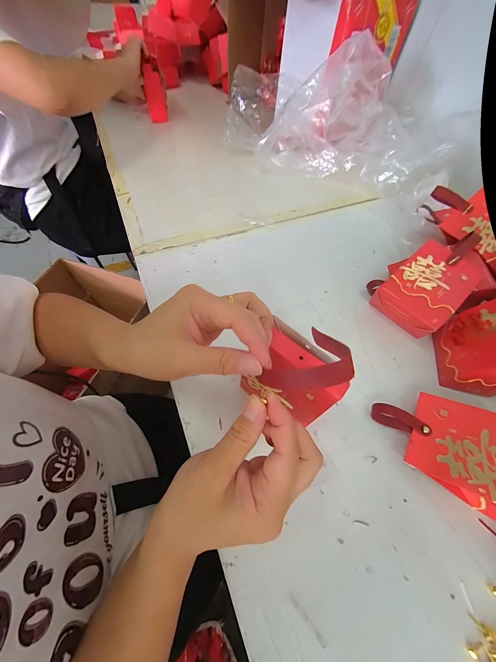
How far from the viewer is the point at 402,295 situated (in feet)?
1.010

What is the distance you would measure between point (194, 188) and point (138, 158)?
0.204 meters

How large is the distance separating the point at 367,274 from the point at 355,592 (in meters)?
0.400

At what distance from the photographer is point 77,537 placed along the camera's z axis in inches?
8.12

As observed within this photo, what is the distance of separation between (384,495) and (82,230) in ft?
3.069

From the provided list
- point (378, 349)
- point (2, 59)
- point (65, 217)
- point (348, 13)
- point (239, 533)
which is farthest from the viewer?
point (65, 217)

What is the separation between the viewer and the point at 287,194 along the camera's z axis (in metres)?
0.527

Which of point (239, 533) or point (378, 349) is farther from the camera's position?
point (378, 349)

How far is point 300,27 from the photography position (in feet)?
1.491

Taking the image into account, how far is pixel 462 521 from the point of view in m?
0.238

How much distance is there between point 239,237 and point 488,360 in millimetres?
390

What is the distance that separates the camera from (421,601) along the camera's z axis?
0.678ft

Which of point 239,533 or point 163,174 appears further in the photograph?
point 163,174

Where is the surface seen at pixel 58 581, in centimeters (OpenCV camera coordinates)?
(-14.5, 19.2, 17.9)

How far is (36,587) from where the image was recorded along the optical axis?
16.5cm

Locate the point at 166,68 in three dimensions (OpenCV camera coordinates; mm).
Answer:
(-277, -889, 791)

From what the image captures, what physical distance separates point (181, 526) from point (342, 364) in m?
0.134

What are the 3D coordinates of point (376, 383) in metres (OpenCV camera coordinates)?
(0.171, 0.069, 0.311)

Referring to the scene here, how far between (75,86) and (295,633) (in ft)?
3.264

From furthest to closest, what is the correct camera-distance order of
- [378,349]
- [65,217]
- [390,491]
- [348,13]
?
[65,217]
[348,13]
[378,349]
[390,491]

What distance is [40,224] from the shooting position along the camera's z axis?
70.5 cm

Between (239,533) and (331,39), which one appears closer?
(239,533)

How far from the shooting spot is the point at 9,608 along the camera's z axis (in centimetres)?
14.7
